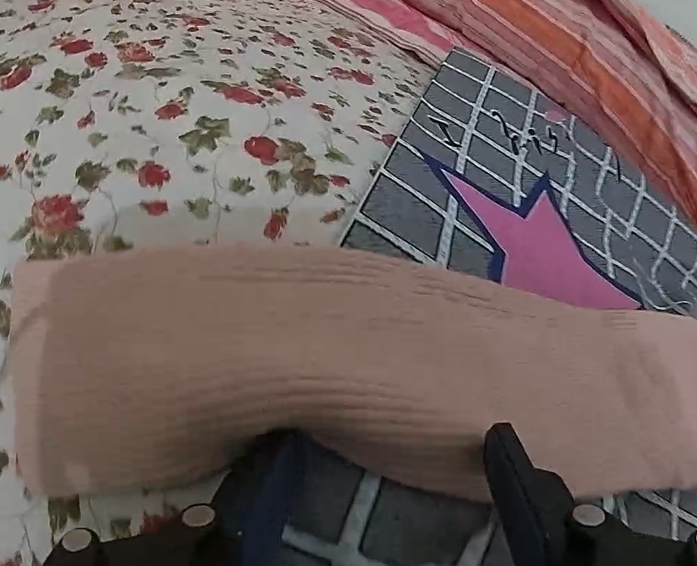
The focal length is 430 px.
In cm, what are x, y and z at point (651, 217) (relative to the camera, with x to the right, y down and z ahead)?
(26.8, -6.6, 31.5)

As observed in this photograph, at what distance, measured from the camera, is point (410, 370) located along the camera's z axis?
0.354 ft

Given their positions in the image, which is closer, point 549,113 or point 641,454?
point 641,454

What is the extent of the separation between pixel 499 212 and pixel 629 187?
0.200 metres

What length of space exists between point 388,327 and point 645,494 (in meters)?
0.135

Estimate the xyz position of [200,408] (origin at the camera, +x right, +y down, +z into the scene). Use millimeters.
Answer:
(-33, 27, 88)

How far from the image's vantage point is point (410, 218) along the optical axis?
0.574 feet

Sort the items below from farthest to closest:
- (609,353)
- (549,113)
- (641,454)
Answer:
(549,113) > (609,353) > (641,454)

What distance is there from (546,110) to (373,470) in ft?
1.132

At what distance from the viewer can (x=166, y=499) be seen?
0.085 m

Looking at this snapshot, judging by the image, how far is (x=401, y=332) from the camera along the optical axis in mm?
115

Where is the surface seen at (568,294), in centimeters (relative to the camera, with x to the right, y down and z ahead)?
(11.4, 0.5, 20.3)

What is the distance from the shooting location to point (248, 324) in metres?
0.101

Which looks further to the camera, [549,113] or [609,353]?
[549,113]

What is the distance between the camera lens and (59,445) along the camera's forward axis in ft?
0.254

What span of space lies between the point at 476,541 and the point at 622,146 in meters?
0.451

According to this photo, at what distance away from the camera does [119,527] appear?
0.258 ft

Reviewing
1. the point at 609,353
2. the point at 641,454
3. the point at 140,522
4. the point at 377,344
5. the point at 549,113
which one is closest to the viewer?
the point at 140,522

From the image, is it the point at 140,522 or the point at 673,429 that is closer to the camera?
the point at 140,522

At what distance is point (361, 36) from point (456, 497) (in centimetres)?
37.9

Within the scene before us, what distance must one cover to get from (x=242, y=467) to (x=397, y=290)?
0.066 metres

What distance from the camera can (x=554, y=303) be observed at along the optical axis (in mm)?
159

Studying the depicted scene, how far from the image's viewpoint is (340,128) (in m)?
0.205
